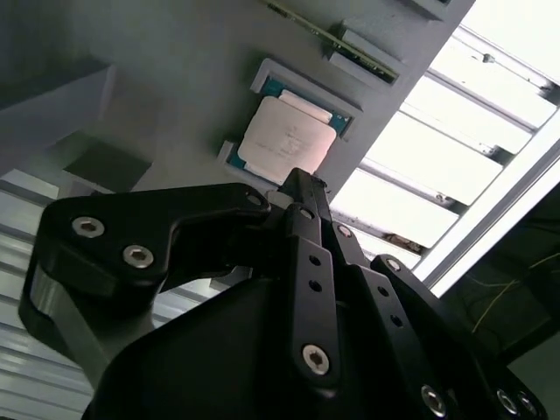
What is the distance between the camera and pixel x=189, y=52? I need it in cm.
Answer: 17.5 cm
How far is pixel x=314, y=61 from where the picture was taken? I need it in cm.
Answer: 17.5 cm
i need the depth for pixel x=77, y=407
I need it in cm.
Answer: 38.4 cm
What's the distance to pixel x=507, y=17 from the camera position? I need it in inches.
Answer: 6.6 in
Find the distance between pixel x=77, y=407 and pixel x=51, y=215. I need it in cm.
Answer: 42.3 cm
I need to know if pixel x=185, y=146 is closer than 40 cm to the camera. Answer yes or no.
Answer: yes
